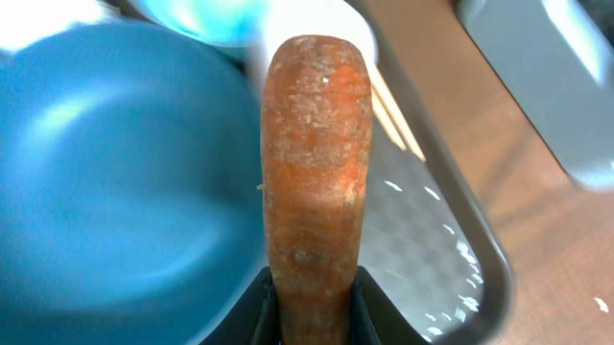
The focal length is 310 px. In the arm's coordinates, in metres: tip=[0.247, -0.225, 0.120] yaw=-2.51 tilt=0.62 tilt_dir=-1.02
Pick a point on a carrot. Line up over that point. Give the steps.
Carrot: pixel (317, 99)
Going straight down, the gripper lands at: (305, 283)
Offset right in the picture ≈ 0.000 m
Offset up in the picture ≈ 0.044 m
Picture right, in the arm's axes = (cos(yaw), sin(yaw)) = (cos(-2.51), sin(-2.51)) = (-0.807, -0.590)
Picture up, in the arm's axes = (-sin(yaw), cos(yaw)) = (0.590, -0.807)
Move = offset right × picture right + offset up × picture up = 0.000 × (-0.807, -0.590) + 0.044 × (0.590, -0.807) = (0.026, -0.036) m
Goal = tip + move = (0.247, -0.225) + (0.026, -0.036) = (0.273, -0.261) m
Length of the move = √(0.026² + (-0.036)²) = 0.044 m
Lined up already (within 0.02 m)? 0.044 ≥ 0.02, so no
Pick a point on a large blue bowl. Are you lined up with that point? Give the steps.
Large blue bowl: pixel (132, 241)
Going straight down, the gripper lands at: (305, 283)
Offset right in the picture ≈ -0.114 m
Offset up in the picture ≈ 0.004 m
Picture right, in the arm's axes = (cos(yaw), sin(yaw)) = (cos(-2.51), sin(-2.51)) = (-0.807, -0.590)
Picture up, in the arm's axes = (-sin(yaw), cos(yaw)) = (0.590, -0.807)
Move = offset right × picture right + offset up × picture up = -0.114 × (-0.807, -0.590) + 0.004 × (0.590, -0.807) = (0.094, 0.064) m
Goal = tip + move = (0.247, -0.225) + (0.094, 0.064) = (0.341, -0.161) m
Length of the move = √(0.094² + 0.064²) = 0.114 m
Lined up (within 0.02 m)? 0.114 ≥ 0.02, so no
